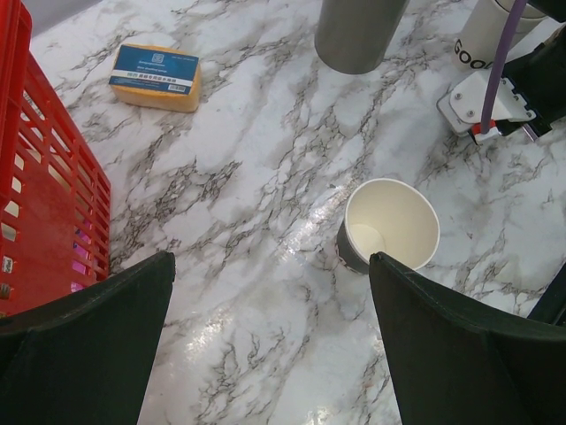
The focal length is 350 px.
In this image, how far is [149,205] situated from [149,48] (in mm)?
205

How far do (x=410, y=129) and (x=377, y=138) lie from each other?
0.169ft

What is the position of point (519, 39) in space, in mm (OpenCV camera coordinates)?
(305, -231, 447)

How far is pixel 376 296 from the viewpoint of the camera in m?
0.141

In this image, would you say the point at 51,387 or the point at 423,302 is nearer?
the point at 51,387

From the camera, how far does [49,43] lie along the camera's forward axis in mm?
470

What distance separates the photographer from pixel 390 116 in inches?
18.78

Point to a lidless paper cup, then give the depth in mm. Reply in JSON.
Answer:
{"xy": [389, 226], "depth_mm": 397}

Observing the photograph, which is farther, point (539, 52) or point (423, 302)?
point (539, 52)

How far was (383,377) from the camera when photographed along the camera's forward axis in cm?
37.5

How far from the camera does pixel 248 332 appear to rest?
379 millimetres

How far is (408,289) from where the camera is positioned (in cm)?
10.4

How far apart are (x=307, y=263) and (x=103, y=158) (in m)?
0.282

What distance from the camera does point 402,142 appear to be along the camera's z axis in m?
0.466

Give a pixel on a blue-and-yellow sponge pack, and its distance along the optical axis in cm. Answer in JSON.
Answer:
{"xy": [156, 76], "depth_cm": 42.8}

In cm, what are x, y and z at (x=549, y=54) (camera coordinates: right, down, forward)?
(23.9, -14.6, 31.0)

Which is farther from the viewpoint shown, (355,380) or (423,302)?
(355,380)

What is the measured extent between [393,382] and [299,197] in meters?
0.323

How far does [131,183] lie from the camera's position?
0.419 metres
